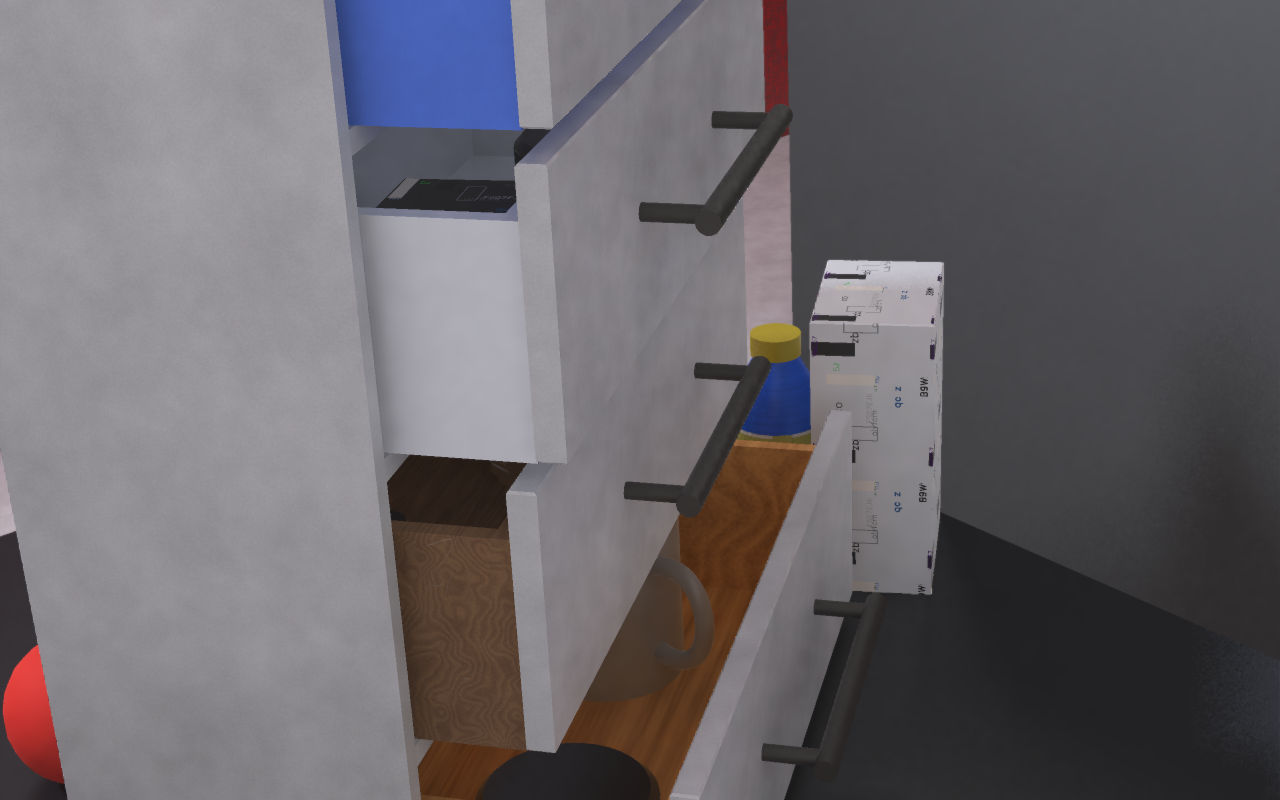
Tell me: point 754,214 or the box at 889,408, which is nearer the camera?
the box at 889,408
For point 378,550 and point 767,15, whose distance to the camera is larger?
point 767,15
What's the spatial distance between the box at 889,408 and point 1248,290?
357 millimetres
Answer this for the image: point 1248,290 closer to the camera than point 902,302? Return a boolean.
false
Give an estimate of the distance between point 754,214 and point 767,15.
614 millimetres
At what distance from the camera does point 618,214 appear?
788 millimetres
